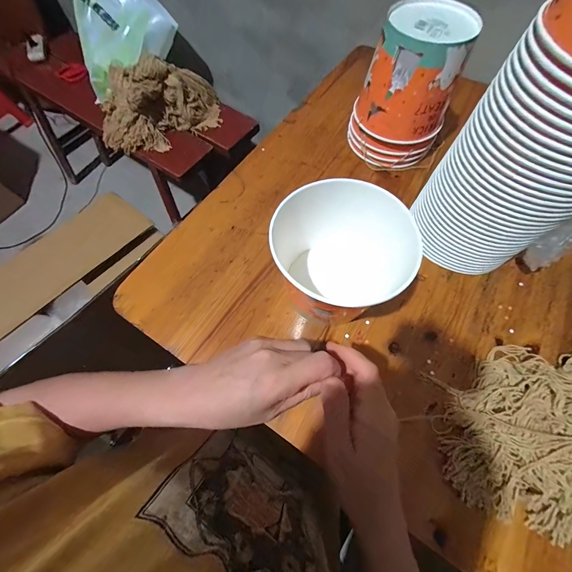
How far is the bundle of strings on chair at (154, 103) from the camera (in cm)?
77.6
